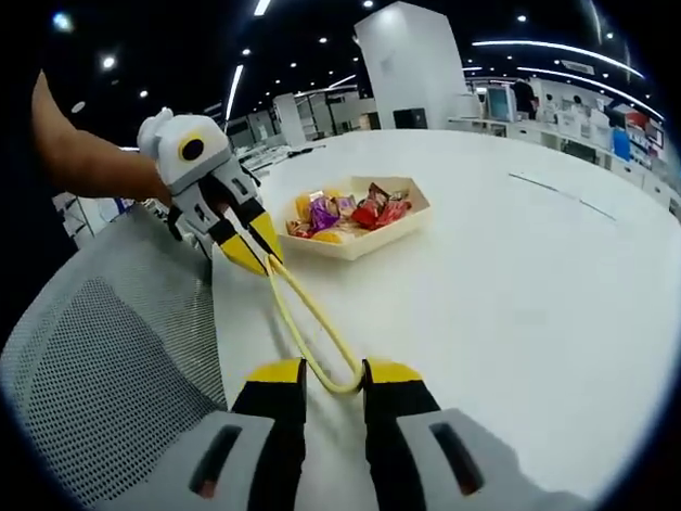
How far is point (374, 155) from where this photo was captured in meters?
0.68

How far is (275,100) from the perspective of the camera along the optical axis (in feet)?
16.92

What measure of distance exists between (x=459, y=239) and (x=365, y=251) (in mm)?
109

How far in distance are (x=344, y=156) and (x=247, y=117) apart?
618.8cm

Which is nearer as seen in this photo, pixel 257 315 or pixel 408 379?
pixel 408 379

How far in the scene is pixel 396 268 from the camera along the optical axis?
218mm

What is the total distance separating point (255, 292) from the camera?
23.6 centimetres

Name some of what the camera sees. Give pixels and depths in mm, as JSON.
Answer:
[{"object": "white table", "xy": [513, 279], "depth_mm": 165}, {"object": "tray", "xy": [367, 241], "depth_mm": 220}]

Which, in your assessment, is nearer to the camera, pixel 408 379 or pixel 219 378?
pixel 408 379

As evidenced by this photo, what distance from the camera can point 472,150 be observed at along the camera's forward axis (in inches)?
22.75

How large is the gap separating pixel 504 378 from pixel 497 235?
17.3 centimetres

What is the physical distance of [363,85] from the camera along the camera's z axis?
9.619 ft

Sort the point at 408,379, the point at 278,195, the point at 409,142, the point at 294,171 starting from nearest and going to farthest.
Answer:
the point at 408,379
the point at 278,195
the point at 294,171
the point at 409,142

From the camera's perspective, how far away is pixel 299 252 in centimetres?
28.3

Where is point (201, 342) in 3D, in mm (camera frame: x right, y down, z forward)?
(-134, 83, 180)

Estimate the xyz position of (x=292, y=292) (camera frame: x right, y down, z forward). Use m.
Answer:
(-0.048, 0.037, 0.223)

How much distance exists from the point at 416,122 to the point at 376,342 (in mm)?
2943

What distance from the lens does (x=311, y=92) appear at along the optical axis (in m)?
5.26
